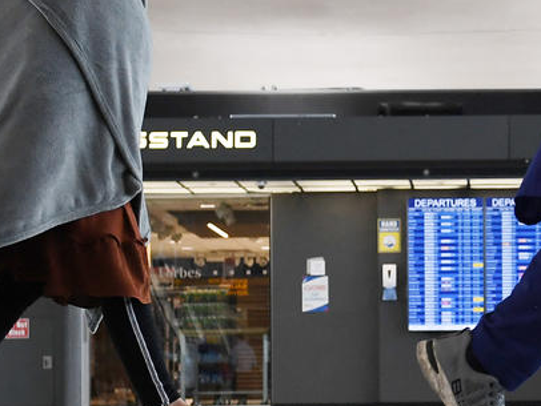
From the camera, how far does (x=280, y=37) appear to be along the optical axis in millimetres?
18039

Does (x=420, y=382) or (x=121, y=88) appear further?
(x=420, y=382)

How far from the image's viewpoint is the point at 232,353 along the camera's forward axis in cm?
1511

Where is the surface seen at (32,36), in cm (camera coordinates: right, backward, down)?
(-63, -386, -44)

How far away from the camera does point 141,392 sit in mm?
3878

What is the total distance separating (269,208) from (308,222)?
510 millimetres

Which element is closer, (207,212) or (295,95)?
(207,212)

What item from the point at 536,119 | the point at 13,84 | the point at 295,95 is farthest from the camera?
the point at 295,95

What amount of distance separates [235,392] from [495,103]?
9.36 meters

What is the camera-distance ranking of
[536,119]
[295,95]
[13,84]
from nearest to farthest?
[13,84]
[536,119]
[295,95]

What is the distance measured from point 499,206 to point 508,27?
3.92 meters

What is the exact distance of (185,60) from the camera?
19.6 meters

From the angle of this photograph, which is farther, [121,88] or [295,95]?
[295,95]

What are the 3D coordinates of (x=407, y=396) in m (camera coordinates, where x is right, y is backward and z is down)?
(1.31, -14.37, 1.85)

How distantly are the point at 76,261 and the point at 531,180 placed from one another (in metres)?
1.32

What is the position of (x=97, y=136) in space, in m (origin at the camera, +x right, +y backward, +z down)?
(-0.45, -3.84, -0.17)

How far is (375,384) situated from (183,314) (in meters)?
2.23

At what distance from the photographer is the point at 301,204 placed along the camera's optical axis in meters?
14.8

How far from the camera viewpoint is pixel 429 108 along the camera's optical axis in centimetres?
1436

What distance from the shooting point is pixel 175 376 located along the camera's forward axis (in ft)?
49.1

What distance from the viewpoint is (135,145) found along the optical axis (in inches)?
154

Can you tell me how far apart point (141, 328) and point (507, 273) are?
1091 cm

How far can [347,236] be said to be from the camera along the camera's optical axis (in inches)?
577
